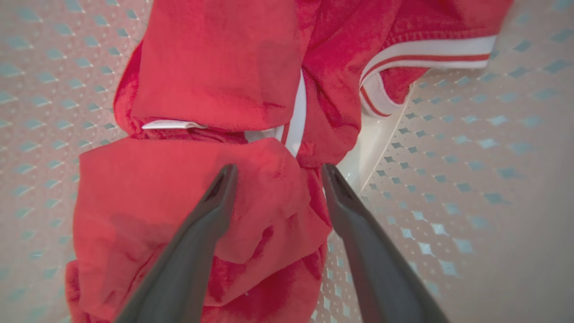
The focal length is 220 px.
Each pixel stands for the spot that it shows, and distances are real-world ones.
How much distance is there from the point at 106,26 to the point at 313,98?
127mm

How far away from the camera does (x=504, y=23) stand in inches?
3.94

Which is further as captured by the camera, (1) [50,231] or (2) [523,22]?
(1) [50,231]

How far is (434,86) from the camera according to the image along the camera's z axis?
0.143m

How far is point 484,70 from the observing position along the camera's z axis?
0.371 ft

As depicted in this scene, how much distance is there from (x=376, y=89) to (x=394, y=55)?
0.95 inches

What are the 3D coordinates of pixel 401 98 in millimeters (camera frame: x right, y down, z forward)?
(82, -39, 153)

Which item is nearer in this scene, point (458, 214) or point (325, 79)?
point (458, 214)

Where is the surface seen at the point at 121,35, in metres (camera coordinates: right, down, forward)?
(-0.102, -0.074, 0.133)

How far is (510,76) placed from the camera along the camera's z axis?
0.326 feet

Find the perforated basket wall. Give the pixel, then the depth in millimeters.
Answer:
[448,157], 120 millimeters

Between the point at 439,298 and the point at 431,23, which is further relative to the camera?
the point at 431,23

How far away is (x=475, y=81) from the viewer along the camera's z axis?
117 mm

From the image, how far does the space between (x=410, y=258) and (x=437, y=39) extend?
4.63 inches

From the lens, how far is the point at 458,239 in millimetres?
95

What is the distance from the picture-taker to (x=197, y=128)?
0.137 m

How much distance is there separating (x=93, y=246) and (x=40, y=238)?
0.136 feet

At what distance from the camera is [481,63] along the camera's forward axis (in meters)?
0.111
